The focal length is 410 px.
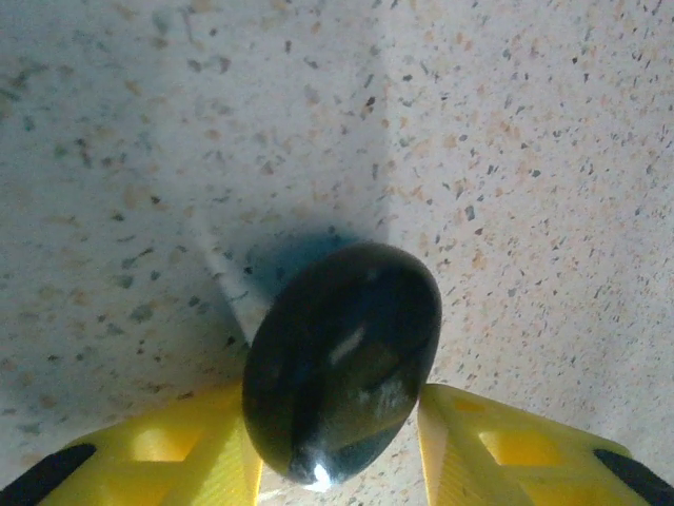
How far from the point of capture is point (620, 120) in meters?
0.138

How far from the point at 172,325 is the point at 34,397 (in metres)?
0.024

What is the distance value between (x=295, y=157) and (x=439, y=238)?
0.157 ft

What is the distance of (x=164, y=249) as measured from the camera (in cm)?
7.2

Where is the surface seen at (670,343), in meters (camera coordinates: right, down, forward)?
(0.204, 0.055, 0.248)

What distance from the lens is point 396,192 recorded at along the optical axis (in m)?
0.095

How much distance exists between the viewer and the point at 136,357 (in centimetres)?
7.5

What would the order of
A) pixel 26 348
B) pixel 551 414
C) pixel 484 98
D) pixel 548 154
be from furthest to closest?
1. pixel 551 414
2. pixel 548 154
3. pixel 484 98
4. pixel 26 348

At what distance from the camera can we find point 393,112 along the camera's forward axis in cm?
8.8

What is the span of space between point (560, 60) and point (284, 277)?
0.096m

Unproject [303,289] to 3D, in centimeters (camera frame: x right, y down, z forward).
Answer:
(-0.6, 0.6, 6.9)

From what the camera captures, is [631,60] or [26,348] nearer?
[26,348]

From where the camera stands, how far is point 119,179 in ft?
0.212

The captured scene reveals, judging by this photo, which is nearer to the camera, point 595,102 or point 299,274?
point 299,274

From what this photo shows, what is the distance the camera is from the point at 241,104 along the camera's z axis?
0.071 metres

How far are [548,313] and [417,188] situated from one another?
0.090 meters

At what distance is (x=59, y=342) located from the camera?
6.8 cm

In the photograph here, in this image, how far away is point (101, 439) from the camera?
64 mm

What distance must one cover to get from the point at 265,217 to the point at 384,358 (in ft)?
0.115

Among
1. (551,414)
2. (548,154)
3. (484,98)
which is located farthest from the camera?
(551,414)

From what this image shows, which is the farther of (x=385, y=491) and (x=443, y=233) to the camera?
(x=385, y=491)

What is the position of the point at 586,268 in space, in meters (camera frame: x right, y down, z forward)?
(0.097, 0.006, 0.158)
